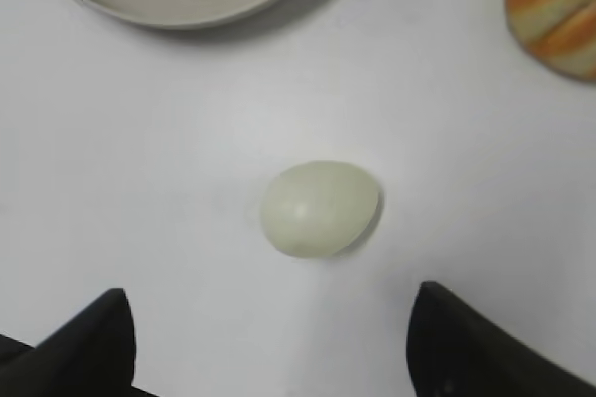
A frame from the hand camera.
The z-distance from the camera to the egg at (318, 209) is 23.3 cm.
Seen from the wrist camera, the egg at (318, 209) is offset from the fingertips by 2.3 cm right.
